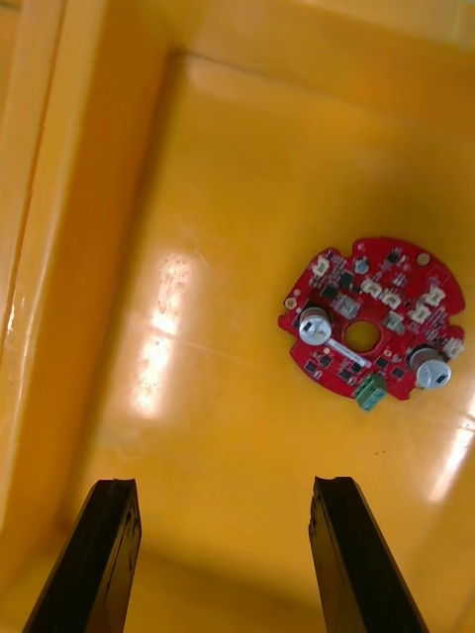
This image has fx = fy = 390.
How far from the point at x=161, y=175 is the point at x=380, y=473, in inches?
8.4
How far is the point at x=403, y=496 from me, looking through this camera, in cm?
23.3
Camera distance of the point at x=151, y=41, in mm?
177
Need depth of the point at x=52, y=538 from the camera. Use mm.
250
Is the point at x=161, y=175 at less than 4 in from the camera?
No
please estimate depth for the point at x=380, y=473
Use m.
0.231
